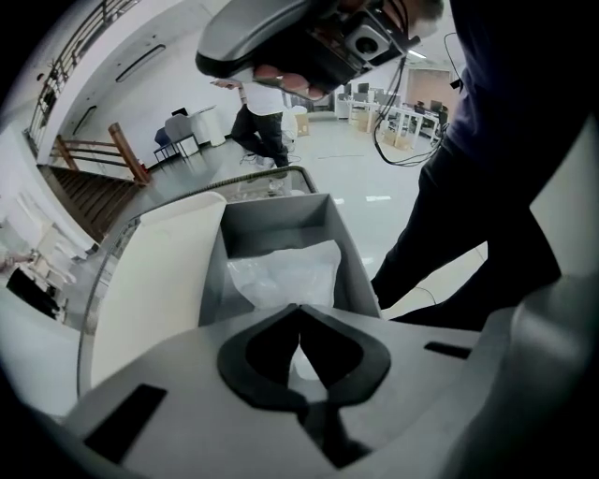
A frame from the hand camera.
Q: What's the 3D distance point column 344, row 165 to point column 349, row 161 in m?
A: 0.14
Q: please estimate depth for point column 349, row 161
Measure in m.
A: 1.74
Q: Quick one: depth of point column 226, row 117 in m?
A: 2.06
Q: I want to know how far point column 344, row 165 is from the camera. Measure in m.
A: 1.70
Q: the camera and point column 246, row 159 less than 3 m apart?
A: yes
